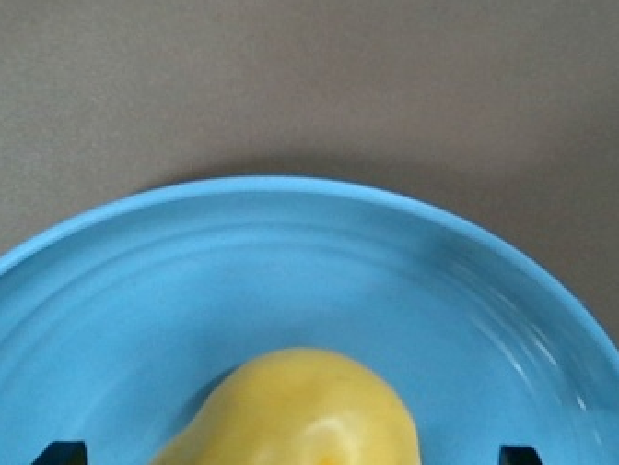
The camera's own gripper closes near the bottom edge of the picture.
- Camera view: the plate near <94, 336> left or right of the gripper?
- The answer is left.
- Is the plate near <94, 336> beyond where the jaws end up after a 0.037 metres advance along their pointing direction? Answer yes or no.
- no
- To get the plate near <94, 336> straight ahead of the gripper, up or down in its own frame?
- Shift up.
